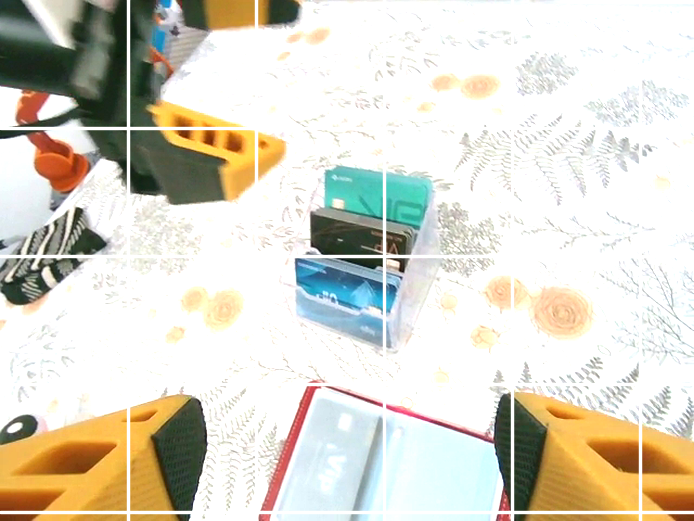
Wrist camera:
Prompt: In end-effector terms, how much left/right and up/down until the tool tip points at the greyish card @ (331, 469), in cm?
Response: 1.2cm to the left / 19.1cm down.

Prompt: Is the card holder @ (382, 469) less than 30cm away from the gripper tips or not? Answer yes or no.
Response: Yes.

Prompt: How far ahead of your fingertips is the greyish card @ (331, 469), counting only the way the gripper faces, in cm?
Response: Roughly 13.3cm.

